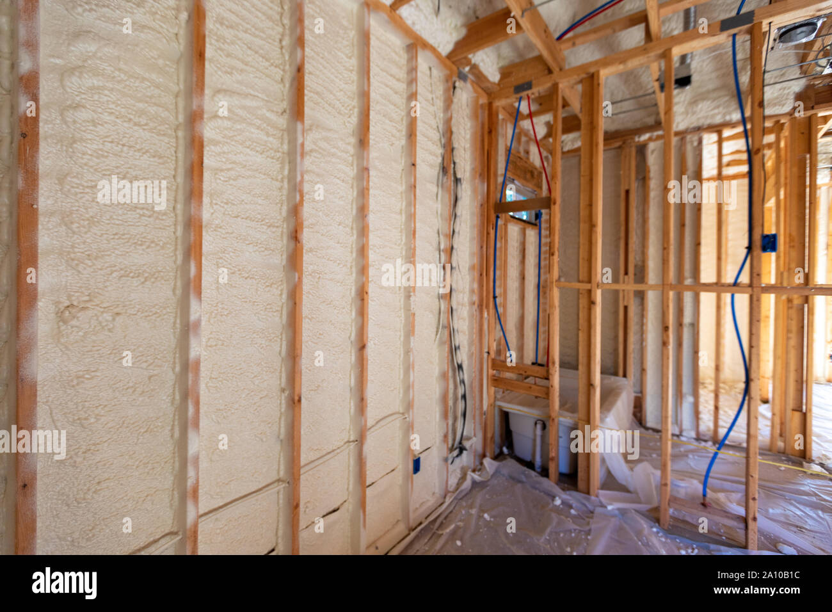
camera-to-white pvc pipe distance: 7.6 ft
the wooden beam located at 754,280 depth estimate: 5.6 ft
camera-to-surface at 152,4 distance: 3.6 ft
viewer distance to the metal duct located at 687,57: 7.5 ft
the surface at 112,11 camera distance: 3.4 ft
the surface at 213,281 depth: 3.9 ft
